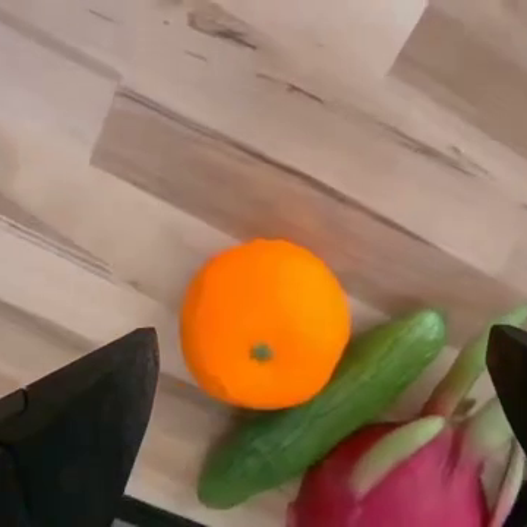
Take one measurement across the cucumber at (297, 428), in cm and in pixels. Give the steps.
True span ≈ 15.9 cm
Opposite edges: (202, 501), (443, 319)
Apparent span = √((443 - 202)² + (501 - 319)²) = 302 px
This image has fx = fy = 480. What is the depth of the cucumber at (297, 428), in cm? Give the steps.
Distance from the camera = focal length · true span / apparent span = 480 · 15.9 / 302 = 25.3 cm
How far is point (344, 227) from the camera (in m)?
0.234
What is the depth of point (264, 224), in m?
0.234
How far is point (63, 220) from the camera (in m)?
0.235
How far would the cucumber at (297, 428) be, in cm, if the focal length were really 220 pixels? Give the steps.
Distance from the camera = focal length · true span / apparent span = 220 · 15.9 / 302 = 11.6 cm
